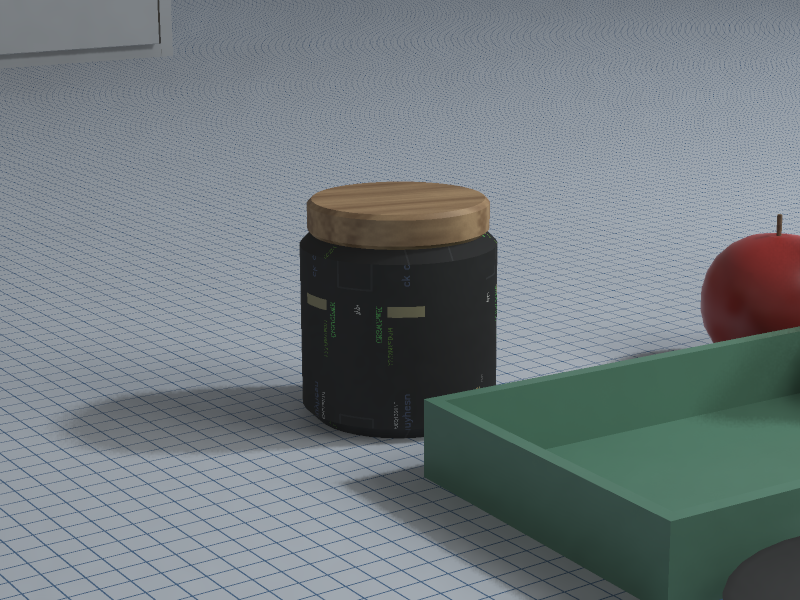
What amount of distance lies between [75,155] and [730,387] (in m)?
0.824

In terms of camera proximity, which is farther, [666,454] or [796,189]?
[796,189]

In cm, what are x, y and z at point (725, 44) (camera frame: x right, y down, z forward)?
(44.8, -35.2, 228.7)

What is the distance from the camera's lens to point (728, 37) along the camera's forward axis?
2.380 meters

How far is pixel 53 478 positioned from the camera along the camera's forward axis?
0.668 metres

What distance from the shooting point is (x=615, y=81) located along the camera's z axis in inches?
74.70

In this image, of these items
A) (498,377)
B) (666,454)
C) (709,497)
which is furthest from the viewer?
(498,377)

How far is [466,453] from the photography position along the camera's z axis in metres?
0.636

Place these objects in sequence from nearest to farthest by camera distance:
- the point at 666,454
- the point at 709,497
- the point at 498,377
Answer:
the point at 709,497, the point at 666,454, the point at 498,377

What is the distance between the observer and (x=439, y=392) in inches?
27.74

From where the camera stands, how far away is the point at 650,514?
54.3 centimetres

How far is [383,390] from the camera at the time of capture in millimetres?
701

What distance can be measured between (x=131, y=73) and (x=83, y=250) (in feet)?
3.171

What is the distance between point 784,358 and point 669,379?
67 mm

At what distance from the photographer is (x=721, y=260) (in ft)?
2.603

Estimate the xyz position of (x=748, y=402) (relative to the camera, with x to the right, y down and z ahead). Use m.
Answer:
(0.156, 0.046, 0.745)

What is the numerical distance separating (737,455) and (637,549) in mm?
143

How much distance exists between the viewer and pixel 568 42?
2324 millimetres

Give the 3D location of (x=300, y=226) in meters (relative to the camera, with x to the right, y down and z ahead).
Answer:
(-0.068, -0.050, 1.136)

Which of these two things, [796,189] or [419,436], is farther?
[796,189]

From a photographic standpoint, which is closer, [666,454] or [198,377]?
[666,454]

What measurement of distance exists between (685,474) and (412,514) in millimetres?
114

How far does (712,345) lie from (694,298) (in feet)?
0.700
